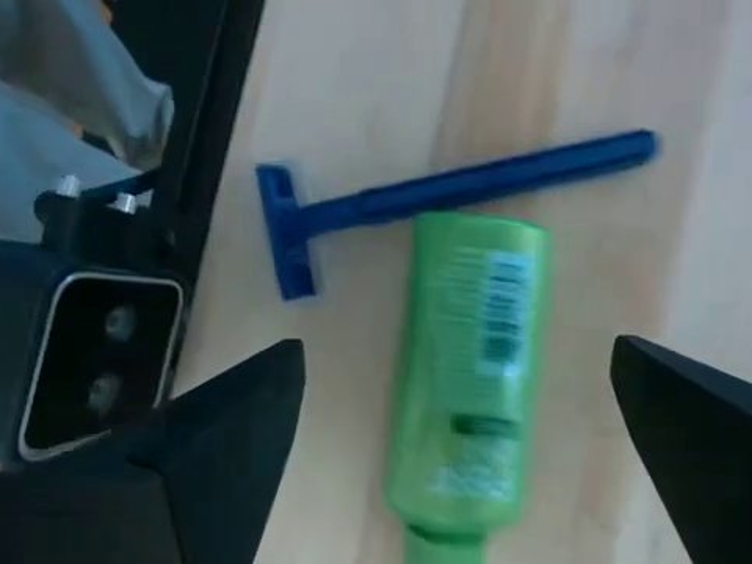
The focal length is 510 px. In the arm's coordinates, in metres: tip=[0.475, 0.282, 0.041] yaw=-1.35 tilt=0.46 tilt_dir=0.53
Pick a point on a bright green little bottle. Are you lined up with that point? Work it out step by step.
Bright green little bottle: pixel (469, 376)
Where the gripper would land: (473, 365)
Gap right in the picture ≈ -0.001 m
Gap up in the picture ≈ -0.003 m
Picture right, in the arm's axes = (cos(yaw), sin(yaw)) = (cos(-1.35), sin(-1.35)) = (0.219, -0.976)
Picture up, in the arm's axes = (-sin(yaw), cos(yaw)) = (0.976, 0.219)
Move = gap right × picture right + gap up × picture up = -0.001 × (0.219, -0.976) + (-0.003) × (0.976, 0.219) = (-0.003, 0.000) m
New position = tip + move = (0.475, 0.282) + (-0.003, 0.000) = (0.472, 0.282) m
Length of the move = √((-0.003)² + 0.000²) = 0.003 m
Lined up (within 0.02 m)? 0.003 < 0.02, so yes
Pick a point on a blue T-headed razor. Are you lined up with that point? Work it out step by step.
Blue T-headed razor: pixel (441, 191)
Where the gripper would land: (473, 365)
Gap right in the picture ≈ -0.009 m
Gap up in the picture ≈ 0.046 m
Picture right, in the arm's axes = (cos(yaw), sin(yaw)) = (cos(-1.35), sin(-1.35)) = (0.219, -0.976)
Picture up, in the arm's axes = (-sin(yaw), cos(yaw)) = (0.976, 0.219)
Move = gap right × picture right + gap up × picture up = -0.009 × (0.219, -0.976) + 0.046 × (0.976, 0.219) = (0.043, 0.019) m
New position = tip + move = (0.475, 0.282) + (0.043, 0.019) = (0.518, 0.301) m
Length of the move = √(0.043² + 0.019²) = 0.047 m
Lined up (within 0.02 m)? 0.047 ≥ 0.02, so no
